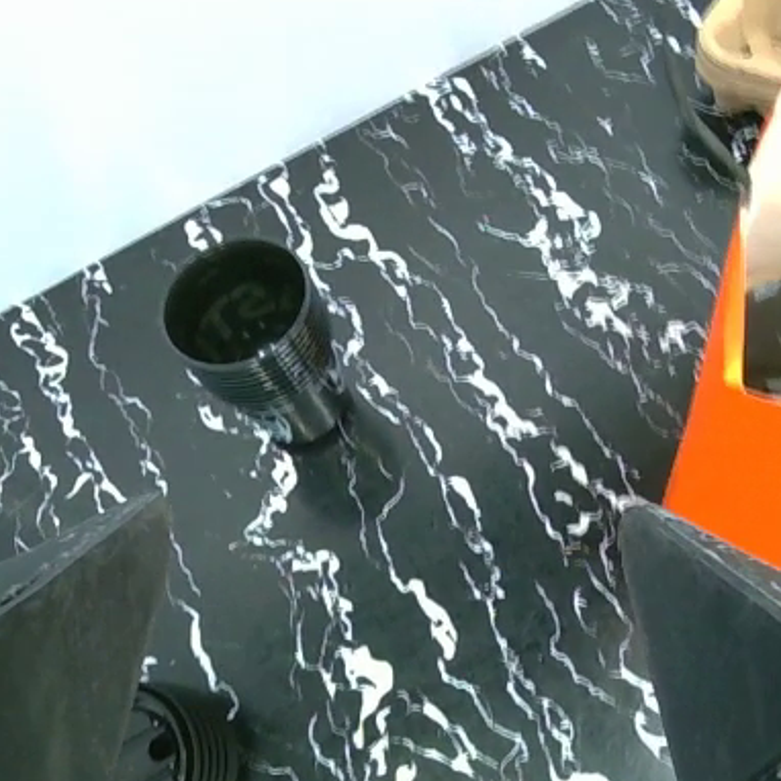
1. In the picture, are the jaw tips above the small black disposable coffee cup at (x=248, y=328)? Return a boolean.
False
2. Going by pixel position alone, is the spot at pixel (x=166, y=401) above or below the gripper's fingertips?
Above
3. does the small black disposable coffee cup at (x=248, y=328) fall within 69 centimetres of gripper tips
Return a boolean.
True
